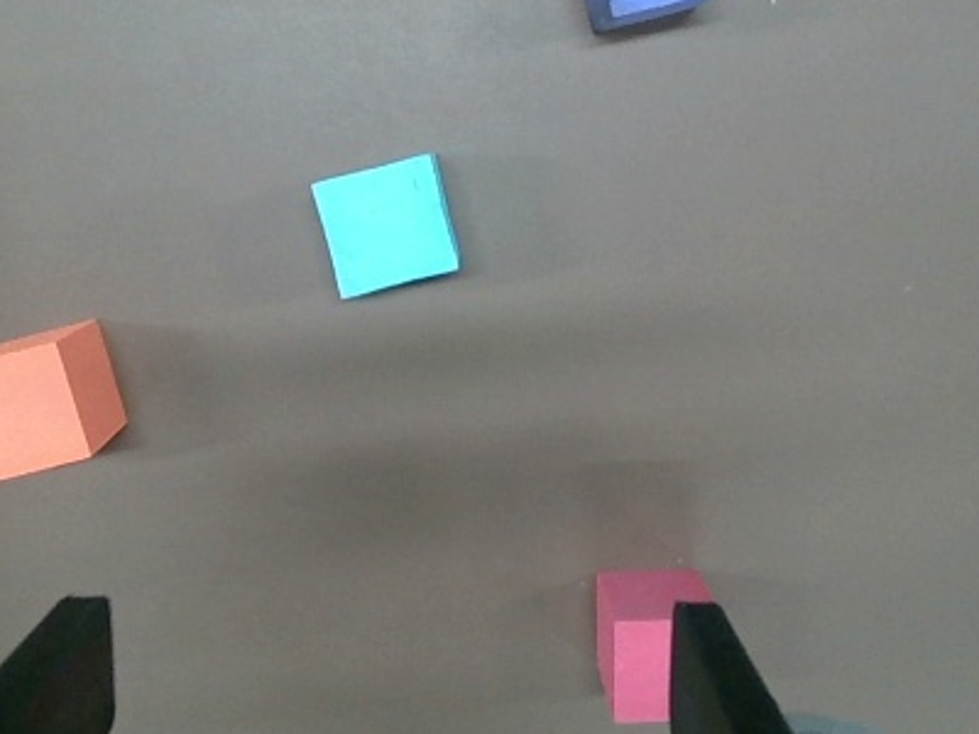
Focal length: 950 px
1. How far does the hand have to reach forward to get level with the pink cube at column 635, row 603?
Still 34.4 centimeters.
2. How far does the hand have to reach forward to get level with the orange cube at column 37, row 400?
Still 30.5 centimeters.
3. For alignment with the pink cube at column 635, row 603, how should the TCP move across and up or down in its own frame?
The alignment correction needed for the pink cube at column 635, row 603 in the tool frame is 10.8 centimeters to the right and 15.4 centimeters down.
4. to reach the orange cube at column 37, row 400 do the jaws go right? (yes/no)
No
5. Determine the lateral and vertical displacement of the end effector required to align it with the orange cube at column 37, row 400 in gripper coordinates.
Move 19.9 centimeters to the left and 3.2 centimeters down.
